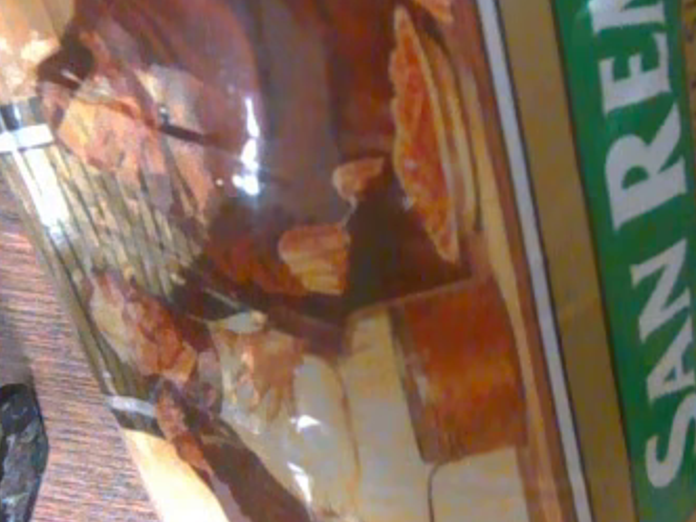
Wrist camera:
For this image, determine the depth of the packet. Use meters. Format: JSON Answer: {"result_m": 0.044}
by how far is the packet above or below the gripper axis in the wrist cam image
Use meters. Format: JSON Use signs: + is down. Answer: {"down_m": -0.061}
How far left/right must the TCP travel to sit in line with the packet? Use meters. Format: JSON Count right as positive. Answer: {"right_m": -0.003}
